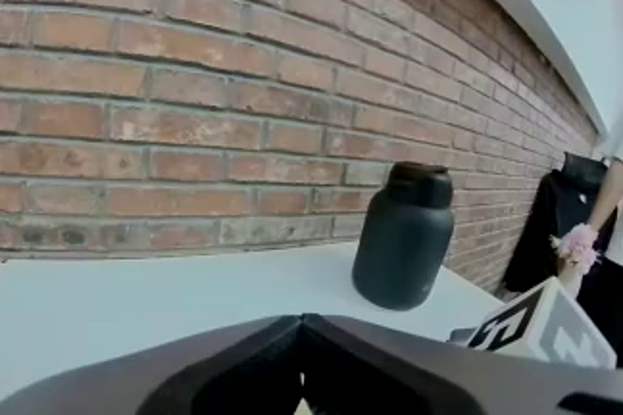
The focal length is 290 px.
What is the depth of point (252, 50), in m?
0.420
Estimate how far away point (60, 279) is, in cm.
32.2
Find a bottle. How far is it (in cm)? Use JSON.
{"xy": [408, 227], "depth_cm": 38.7}
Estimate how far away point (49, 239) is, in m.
0.343
